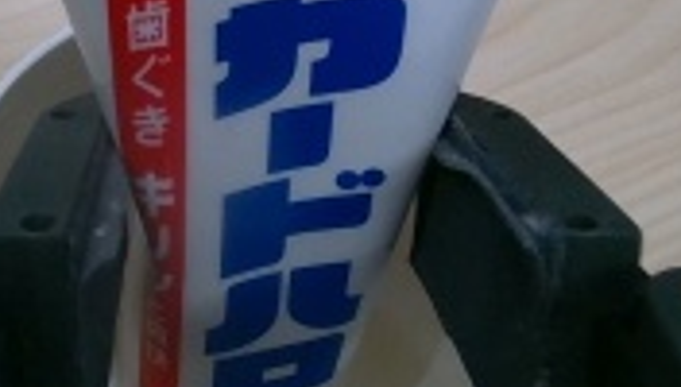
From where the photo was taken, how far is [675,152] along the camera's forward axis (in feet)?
0.84

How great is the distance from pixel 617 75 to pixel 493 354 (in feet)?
0.66

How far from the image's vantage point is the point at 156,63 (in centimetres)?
7.1

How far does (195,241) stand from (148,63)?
0.069 feet

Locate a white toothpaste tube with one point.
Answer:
(284,29)

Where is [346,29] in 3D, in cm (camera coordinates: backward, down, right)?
(-7.4, -1.4, 0.0)

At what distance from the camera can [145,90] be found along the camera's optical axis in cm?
7.3

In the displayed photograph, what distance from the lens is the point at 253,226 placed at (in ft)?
0.28

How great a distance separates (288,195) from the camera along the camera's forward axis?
84mm

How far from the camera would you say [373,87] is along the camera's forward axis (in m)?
0.08

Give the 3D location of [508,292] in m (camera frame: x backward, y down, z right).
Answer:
(-0.082, 0.009, 0.015)

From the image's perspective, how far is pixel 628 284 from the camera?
7.8cm

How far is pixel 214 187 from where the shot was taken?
3.19 inches

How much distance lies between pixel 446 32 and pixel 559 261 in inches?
0.86
